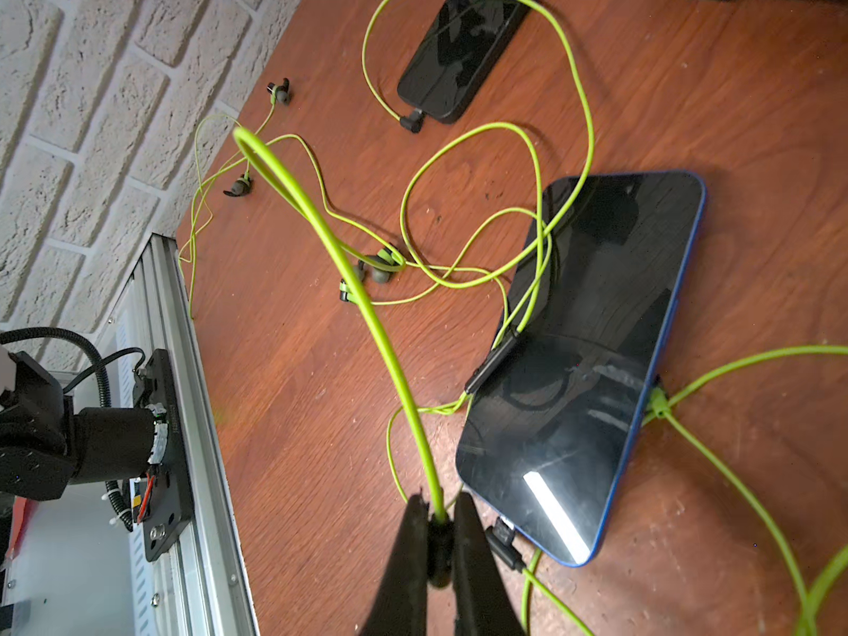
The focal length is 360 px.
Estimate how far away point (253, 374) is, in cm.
30.2
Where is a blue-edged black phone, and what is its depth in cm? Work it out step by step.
Pixel: (583, 359)
Opposite edges: (512, 525), (632, 173)
Span in the image = sqrt((632 - 512)**2 + (525 - 173)**2) = 372 px
Physical span ~ 14.3 cm
Distance from the camera = focal length * physical span / span in the image = 360 * 14.3 / 372 = 13.8 cm
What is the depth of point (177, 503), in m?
0.30
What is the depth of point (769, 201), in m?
0.13
